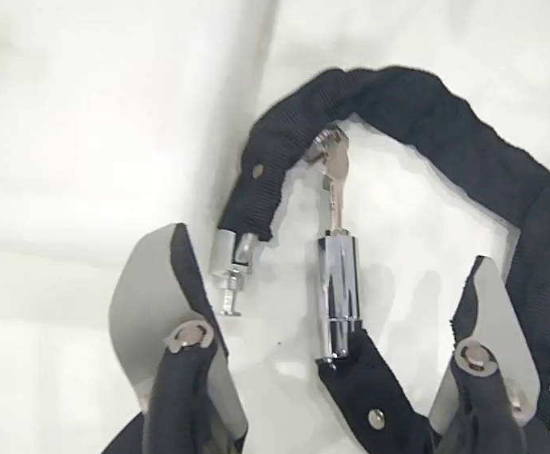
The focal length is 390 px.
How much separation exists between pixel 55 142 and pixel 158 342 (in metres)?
0.11

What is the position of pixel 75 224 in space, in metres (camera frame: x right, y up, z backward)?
(-0.072, 0.001, -0.150)

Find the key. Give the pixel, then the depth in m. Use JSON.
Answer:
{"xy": [333, 180], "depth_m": 0.171}

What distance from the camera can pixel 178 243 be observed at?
0.10m

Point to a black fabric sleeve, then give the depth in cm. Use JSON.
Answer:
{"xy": [453, 134], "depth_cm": 16.9}

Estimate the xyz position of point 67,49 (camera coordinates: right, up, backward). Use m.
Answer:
(-0.084, 0.072, -0.172)

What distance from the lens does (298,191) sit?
177mm

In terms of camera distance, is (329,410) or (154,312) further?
(329,410)

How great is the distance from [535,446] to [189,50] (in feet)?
0.58

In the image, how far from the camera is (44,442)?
155 mm

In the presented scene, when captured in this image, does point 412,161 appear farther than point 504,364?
Yes

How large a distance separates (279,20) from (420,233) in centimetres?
12.9

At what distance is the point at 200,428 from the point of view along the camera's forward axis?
0.236 feet

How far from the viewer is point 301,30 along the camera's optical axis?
20.2 cm

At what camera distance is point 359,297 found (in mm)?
149

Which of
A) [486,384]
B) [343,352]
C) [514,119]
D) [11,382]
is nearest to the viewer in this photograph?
[486,384]

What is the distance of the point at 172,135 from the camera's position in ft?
0.52

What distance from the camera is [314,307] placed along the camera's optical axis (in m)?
0.16

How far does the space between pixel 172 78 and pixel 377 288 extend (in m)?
0.12
